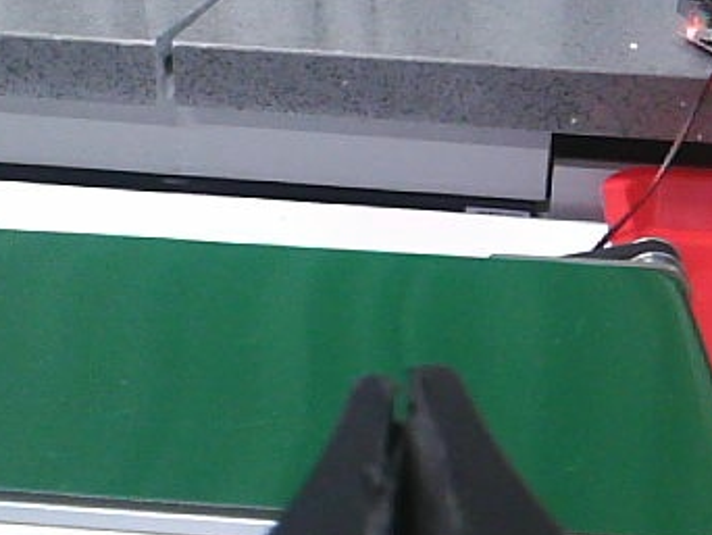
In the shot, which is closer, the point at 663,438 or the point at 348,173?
the point at 663,438

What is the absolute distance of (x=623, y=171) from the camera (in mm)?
580

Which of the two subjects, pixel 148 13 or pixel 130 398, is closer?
pixel 130 398

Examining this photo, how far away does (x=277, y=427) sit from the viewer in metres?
0.318

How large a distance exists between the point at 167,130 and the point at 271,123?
0.065m

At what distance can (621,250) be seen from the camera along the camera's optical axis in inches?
16.62

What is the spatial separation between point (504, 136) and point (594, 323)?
23.9 centimetres

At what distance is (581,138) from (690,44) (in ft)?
0.292

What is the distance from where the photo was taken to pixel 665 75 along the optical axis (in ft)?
1.779

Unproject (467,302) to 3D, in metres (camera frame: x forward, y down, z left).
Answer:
(0.380, 0.013, -0.041)

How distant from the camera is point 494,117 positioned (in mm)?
570

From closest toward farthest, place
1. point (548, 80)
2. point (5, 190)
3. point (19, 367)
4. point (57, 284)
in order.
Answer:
1. point (19, 367)
2. point (57, 284)
3. point (548, 80)
4. point (5, 190)

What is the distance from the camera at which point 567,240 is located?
0.580 meters

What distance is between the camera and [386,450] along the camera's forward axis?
95 mm

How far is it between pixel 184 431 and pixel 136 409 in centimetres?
2.0

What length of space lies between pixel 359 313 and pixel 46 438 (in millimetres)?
115

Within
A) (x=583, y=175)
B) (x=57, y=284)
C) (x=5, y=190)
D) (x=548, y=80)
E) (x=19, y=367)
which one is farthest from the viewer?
(x=5, y=190)

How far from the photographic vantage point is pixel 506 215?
61.5 centimetres

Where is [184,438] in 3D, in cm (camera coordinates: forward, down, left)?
(31.4, 5.0, 5.1)

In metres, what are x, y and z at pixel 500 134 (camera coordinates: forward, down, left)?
(0.588, -0.077, -0.084)

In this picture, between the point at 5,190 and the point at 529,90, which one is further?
the point at 5,190

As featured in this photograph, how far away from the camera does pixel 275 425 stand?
12.57 inches

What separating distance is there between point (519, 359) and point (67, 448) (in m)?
0.146
